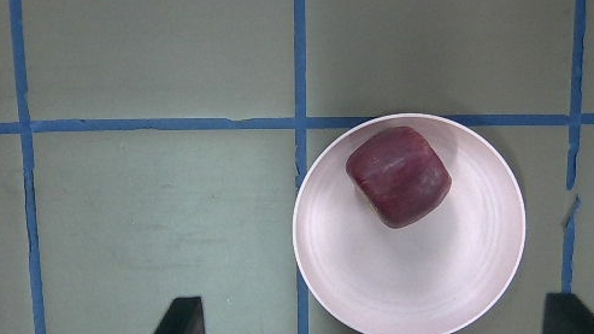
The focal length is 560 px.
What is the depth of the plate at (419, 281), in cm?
47.3
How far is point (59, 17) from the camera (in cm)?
47.4
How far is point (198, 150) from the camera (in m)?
0.491
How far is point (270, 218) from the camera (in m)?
0.499
